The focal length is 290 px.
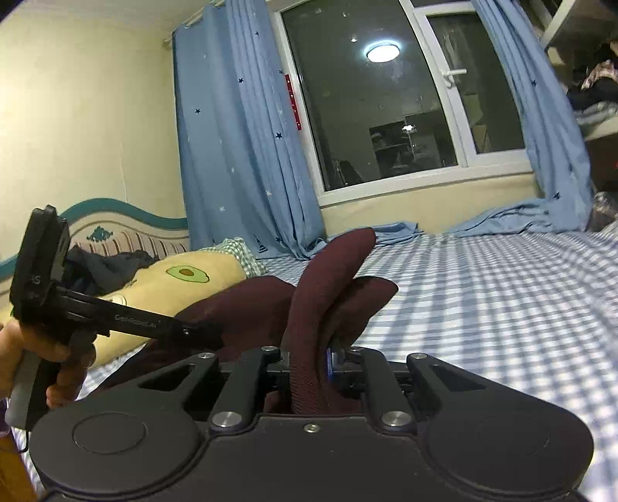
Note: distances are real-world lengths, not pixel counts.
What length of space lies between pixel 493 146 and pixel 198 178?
68.93 inches

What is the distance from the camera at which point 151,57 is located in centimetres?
147.8

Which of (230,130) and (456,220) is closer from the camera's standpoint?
(456,220)

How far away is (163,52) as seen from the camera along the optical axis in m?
1.56

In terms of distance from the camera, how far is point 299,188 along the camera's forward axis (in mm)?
1391

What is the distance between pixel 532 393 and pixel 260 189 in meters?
1.52

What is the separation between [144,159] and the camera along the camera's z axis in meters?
1.52

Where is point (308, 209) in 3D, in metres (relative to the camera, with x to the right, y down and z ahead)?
(-0.029, -0.284, 1.415)

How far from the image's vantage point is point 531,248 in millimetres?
683

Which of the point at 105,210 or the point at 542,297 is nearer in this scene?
the point at 542,297

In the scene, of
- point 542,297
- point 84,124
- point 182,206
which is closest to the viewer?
point 542,297

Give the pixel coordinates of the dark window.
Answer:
(367, 108)

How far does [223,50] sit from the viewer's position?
136.6 cm

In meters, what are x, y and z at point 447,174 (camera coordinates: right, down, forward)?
(0.641, -0.445, 1.231)

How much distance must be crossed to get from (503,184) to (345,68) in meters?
1.08

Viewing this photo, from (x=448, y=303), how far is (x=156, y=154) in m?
1.88

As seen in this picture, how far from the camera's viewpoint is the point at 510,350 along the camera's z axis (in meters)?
0.31

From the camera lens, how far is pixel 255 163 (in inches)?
59.24
